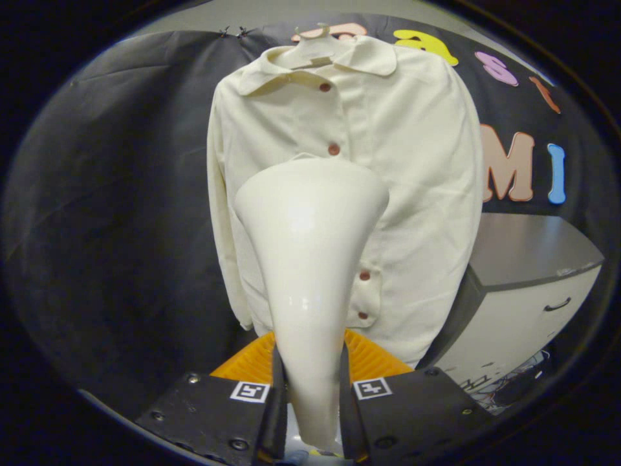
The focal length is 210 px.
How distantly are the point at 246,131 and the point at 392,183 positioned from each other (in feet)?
0.64

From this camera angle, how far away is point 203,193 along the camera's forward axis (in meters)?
0.52

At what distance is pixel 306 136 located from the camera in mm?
215

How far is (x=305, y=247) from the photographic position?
9.6 cm

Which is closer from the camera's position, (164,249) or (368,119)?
(368,119)

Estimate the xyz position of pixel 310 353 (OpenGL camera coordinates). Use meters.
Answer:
(0.000, -0.067, -0.085)

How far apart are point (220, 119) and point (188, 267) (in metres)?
0.47

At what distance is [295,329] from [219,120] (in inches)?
12.02

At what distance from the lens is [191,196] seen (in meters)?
0.50

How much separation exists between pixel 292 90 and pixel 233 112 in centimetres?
8.5

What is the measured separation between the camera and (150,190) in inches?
16.76

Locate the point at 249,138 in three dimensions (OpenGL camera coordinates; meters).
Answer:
(-0.077, 0.137, -0.229)

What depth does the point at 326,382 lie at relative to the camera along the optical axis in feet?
0.27

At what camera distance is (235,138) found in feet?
0.77

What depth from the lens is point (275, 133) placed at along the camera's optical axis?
0.732ft

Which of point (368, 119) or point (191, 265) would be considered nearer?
point (368, 119)
